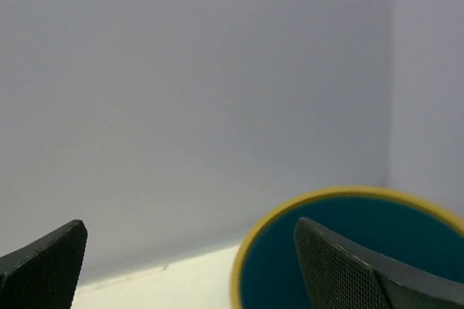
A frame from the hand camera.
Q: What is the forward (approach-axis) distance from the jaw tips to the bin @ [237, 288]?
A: 64 mm
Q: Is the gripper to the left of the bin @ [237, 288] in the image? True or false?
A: true
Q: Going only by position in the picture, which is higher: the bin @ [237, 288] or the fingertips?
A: the fingertips
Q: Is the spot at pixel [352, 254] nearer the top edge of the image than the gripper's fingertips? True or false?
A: false
